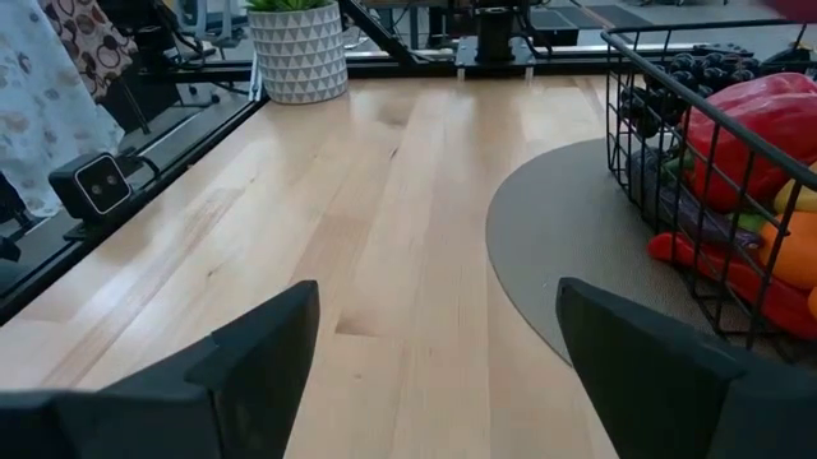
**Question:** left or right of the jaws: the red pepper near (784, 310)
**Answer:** right

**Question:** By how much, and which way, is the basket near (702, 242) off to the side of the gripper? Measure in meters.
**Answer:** right by 0.172

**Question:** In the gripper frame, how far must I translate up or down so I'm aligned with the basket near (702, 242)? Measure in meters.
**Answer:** down by 0.040

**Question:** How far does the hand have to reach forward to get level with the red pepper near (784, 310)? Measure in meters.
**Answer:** 0.097

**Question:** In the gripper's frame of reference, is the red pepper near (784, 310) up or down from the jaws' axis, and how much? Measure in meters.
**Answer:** down by 0.063

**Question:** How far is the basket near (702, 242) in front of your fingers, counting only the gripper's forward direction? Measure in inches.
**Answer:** 5.5

